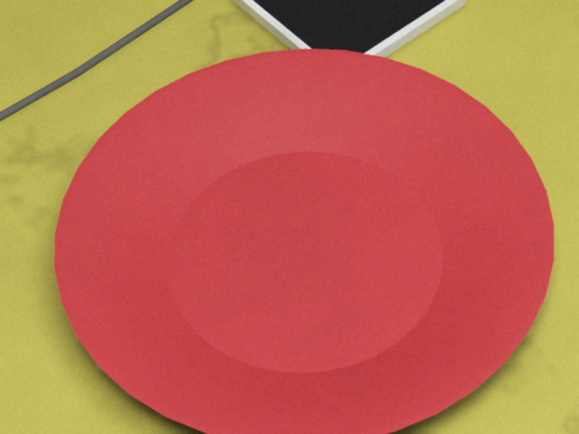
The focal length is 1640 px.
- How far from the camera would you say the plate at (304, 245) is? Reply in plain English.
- It's about 56.6 centimetres away.
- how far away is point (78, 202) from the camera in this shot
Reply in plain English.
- About 56.4 centimetres from the camera.
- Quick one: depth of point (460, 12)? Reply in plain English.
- Roughly 63.8 centimetres.
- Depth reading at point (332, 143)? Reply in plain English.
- It's 59.2 centimetres away.
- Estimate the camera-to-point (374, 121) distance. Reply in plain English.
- That's 59.1 centimetres.
